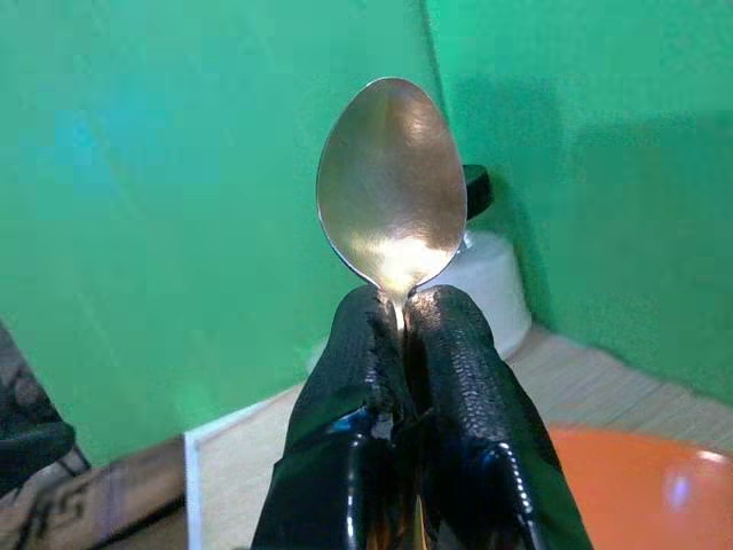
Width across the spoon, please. Roughly 1.6 in.
